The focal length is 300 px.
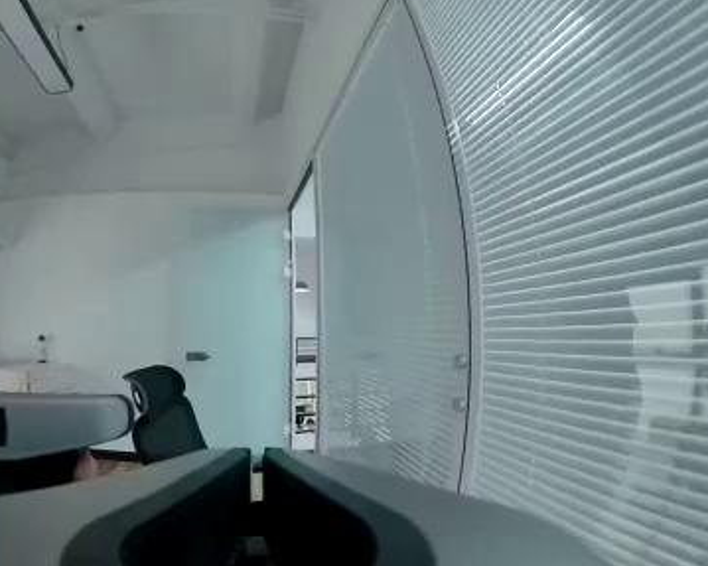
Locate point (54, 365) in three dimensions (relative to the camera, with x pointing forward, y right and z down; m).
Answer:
(1.666, -2.580, 0.715)

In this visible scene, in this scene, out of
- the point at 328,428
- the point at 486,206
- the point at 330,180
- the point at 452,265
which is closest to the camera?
the point at 486,206

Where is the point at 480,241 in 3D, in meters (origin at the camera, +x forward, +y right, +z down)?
(0.686, 0.289, -0.094)

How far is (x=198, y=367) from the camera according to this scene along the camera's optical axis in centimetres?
223.4

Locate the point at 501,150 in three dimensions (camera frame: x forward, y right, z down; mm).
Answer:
(618, 326, -280)

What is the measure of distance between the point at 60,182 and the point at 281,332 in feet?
9.074

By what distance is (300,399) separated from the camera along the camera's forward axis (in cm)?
271.1

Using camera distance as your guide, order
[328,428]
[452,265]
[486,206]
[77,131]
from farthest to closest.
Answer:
[77,131]
[328,428]
[452,265]
[486,206]

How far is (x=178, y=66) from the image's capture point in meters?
2.029

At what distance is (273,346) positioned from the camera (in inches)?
99.59

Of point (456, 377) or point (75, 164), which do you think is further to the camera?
point (75, 164)

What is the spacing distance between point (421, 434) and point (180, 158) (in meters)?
3.046

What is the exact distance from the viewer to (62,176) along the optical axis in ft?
6.483

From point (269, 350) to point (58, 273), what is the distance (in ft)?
7.116

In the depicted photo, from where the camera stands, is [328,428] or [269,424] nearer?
[328,428]

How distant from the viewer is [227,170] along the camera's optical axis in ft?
8.732

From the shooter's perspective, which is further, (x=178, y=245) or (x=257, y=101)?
(x=257, y=101)

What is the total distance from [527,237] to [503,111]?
277 millimetres

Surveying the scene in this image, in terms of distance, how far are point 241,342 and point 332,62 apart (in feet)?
7.193

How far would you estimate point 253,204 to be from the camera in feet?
8.835

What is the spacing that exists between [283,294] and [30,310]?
247.6cm

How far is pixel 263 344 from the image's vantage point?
8.196 ft

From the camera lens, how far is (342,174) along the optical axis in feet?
4.918
